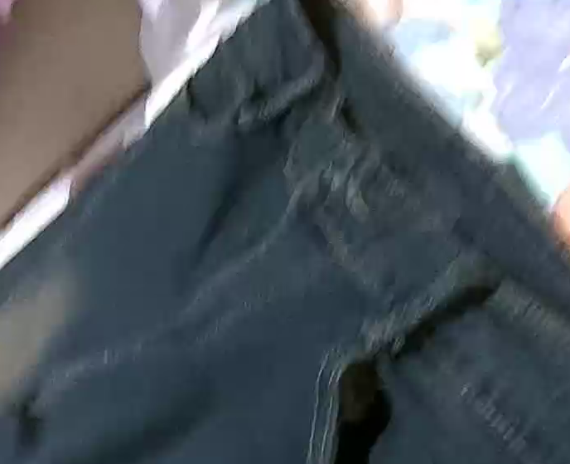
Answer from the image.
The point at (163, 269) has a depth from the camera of 35 cm.
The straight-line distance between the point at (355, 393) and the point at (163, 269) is 18 cm.
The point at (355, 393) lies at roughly 21 cm from the camera.
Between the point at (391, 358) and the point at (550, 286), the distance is 6 cm.
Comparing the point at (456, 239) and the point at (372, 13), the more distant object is the point at (372, 13).
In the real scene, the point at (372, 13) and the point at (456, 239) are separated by 20 cm, point to point.
